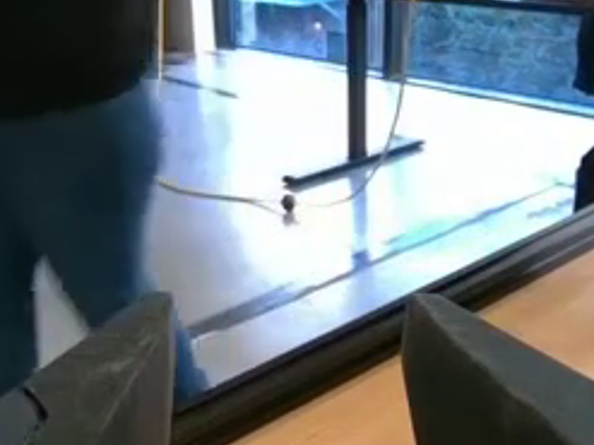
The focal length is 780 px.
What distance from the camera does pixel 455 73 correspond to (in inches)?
151.24

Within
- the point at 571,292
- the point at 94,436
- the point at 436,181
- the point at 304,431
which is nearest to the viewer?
the point at 94,436

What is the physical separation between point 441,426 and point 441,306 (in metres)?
0.015

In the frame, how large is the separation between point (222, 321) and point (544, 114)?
87.44 inches

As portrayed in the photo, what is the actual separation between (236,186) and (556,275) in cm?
254.8

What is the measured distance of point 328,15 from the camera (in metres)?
4.267

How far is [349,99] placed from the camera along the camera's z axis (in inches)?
122.25

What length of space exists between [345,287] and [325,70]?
2.264m

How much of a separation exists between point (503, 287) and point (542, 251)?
49 mm

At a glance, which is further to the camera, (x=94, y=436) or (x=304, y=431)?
(x=304, y=431)

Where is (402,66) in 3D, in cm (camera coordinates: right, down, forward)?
(47.3, -71.5, 358.6)

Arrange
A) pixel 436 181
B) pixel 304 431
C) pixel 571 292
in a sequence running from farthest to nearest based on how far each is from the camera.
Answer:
1. pixel 436 181
2. pixel 571 292
3. pixel 304 431

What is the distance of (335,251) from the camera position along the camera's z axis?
2512 mm

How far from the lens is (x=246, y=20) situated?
461.1 centimetres

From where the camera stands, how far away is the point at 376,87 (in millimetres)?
3642

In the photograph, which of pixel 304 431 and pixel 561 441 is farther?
pixel 304 431

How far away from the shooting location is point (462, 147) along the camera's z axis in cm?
334.5

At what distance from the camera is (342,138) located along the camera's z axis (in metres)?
3.506

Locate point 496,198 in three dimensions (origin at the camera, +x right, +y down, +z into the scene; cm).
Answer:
(70.0, -8.8, 284.0)

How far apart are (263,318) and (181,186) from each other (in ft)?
3.448

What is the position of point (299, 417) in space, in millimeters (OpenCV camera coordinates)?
(0, 94, 381)

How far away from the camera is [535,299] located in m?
0.487
